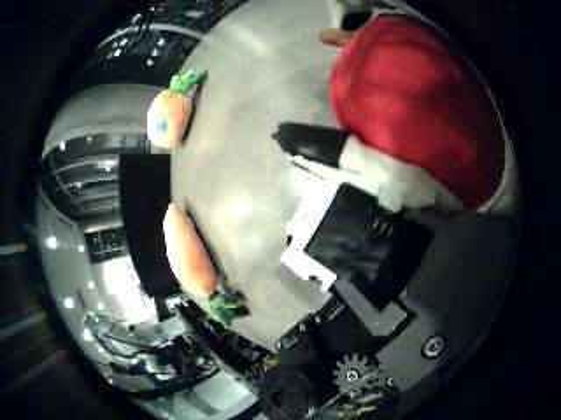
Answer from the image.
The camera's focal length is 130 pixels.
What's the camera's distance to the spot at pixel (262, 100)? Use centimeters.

10.0cm

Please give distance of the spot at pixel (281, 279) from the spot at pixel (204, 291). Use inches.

4.7in

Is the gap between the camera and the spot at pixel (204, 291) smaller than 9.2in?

Yes

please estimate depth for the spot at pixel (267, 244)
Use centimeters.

11.4cm

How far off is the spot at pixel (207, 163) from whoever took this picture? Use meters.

0.158m

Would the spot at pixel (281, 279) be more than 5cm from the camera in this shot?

Yes

